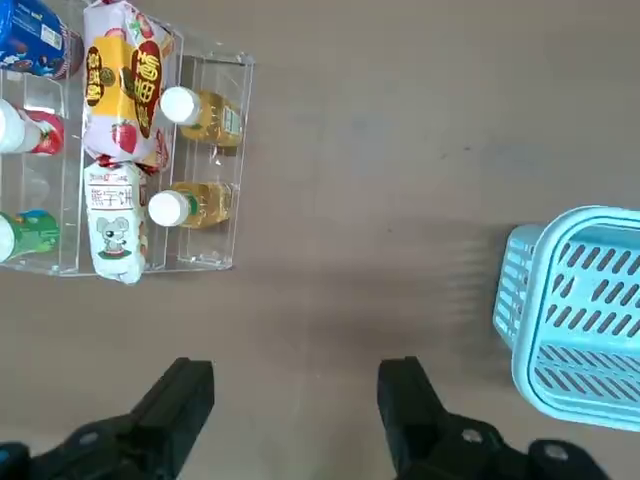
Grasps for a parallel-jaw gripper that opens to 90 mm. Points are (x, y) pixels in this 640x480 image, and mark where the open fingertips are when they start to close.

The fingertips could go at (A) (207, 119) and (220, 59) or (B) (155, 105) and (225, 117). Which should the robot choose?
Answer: B

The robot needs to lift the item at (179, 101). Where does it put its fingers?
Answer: [[182, 138], [189, 80]]

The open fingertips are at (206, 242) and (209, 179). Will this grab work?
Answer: No

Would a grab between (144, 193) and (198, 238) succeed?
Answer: Yes

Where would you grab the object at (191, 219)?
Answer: [[176, 172], [183, 243]]

